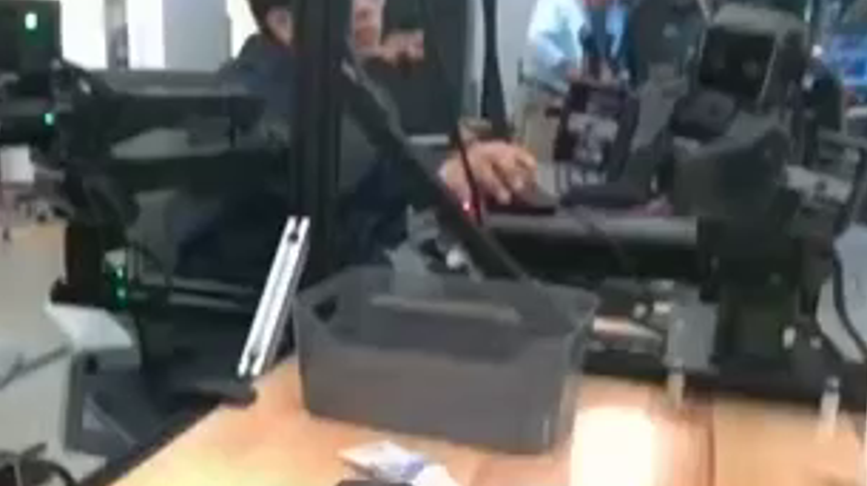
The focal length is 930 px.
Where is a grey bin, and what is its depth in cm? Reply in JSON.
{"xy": [453, 390], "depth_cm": 60.9}
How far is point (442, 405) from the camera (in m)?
0.615
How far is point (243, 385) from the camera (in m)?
0.695
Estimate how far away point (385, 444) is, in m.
0.598
